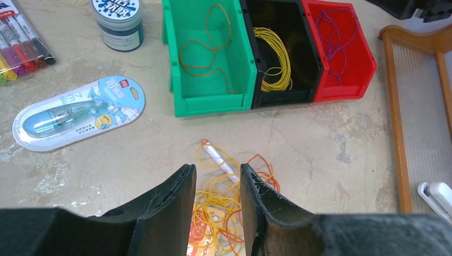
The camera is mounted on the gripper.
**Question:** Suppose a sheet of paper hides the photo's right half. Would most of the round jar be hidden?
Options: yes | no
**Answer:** no

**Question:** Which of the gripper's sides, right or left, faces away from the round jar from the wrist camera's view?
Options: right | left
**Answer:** right

